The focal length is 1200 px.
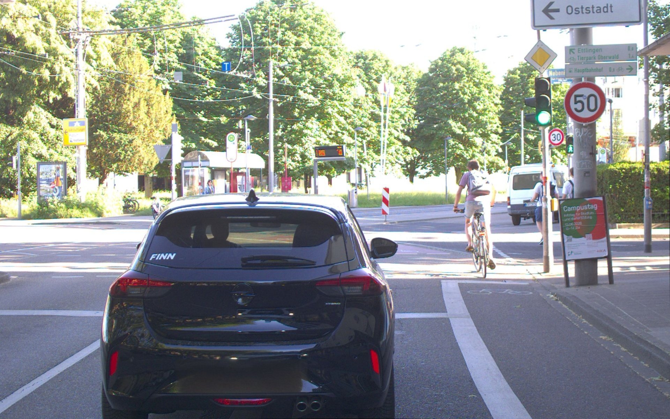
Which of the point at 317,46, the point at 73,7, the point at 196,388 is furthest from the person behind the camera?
the point at 317,46

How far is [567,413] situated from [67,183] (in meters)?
49.7

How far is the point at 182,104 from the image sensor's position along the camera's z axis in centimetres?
6412

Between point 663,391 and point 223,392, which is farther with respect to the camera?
point 663,391

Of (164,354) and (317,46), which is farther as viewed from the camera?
(317,46)

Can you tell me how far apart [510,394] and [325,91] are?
219 ft

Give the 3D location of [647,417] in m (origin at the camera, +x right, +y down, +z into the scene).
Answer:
(2.07, 1.39, 7.87)

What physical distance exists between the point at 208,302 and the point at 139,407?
67 cm

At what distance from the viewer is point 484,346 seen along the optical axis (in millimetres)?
11166

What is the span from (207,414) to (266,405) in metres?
0.32

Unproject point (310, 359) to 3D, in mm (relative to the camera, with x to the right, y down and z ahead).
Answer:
(-121, 818, 6402)

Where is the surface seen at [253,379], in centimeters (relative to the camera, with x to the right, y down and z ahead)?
(-42, 92, 638)

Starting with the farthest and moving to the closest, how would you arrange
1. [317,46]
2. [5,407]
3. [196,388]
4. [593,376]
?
1. [317,46]
2. [593,376]
3. [5,407]
4. [196,388]

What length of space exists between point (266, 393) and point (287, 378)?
0.14 m

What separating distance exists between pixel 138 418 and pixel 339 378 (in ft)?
3.59

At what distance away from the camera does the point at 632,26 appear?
16663 mm

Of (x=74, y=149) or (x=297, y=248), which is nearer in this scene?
(x=297, y=248)

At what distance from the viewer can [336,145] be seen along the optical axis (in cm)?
7657

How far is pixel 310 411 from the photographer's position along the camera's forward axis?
6.42 m

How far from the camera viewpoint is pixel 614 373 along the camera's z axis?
962 cm

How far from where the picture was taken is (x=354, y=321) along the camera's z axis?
21.3 ft

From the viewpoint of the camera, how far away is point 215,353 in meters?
6.42

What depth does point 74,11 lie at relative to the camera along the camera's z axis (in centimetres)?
5976
